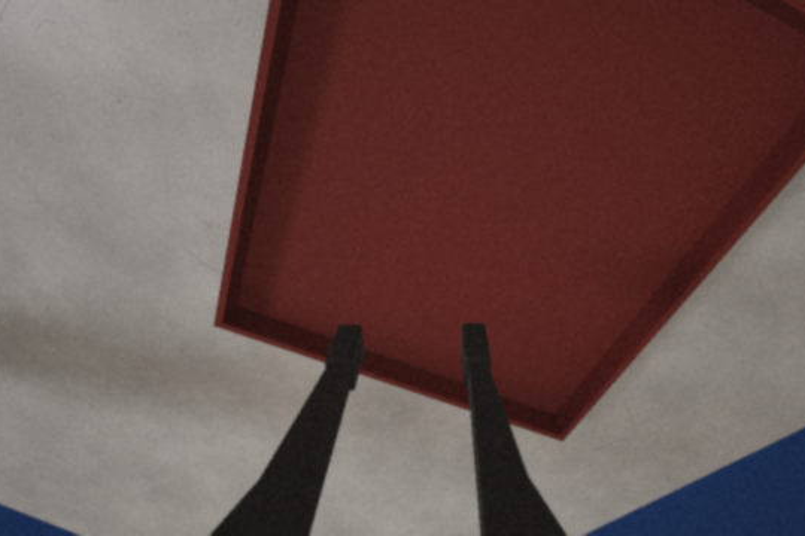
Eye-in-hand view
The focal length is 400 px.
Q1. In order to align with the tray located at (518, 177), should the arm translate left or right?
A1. right

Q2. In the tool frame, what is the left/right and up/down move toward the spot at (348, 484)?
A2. 66 millimeters left; 218 millimeters down

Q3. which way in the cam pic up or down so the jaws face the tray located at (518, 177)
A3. up

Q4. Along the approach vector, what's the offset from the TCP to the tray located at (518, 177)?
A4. roughly 87 millimeters

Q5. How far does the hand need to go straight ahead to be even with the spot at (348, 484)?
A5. roughly 105 millimeters

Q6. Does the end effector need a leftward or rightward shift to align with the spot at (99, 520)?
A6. left

